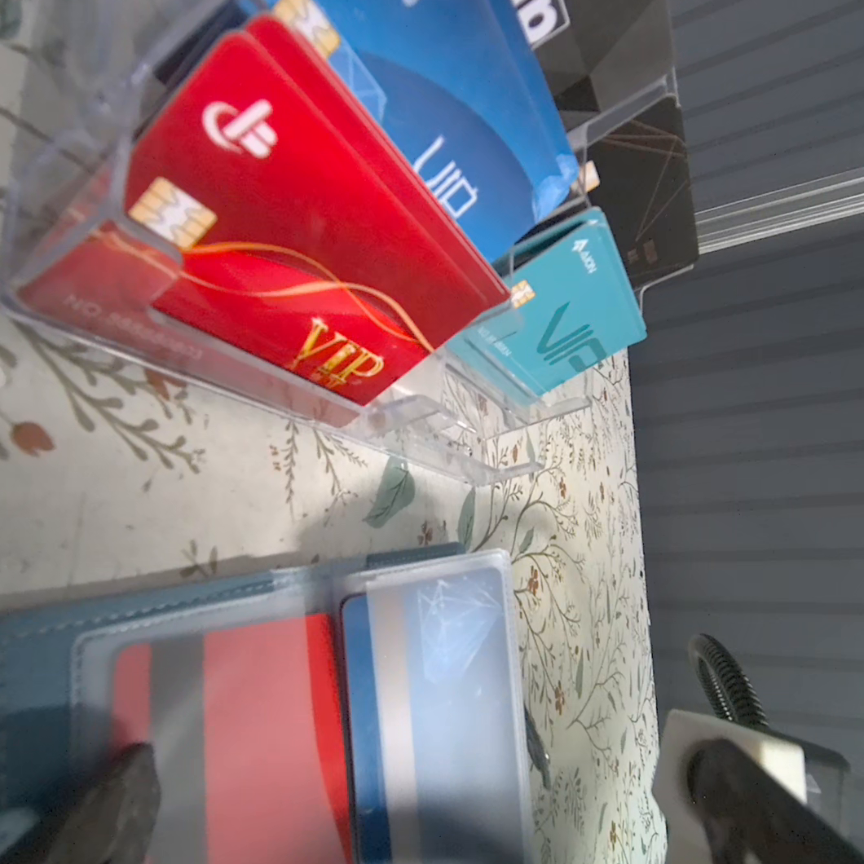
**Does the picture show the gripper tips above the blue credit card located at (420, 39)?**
No.

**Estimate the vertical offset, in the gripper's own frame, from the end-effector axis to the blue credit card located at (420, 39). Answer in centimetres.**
Up by 11 centimetres.

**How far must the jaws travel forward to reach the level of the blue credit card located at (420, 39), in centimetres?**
Approximately 5 centimetres.

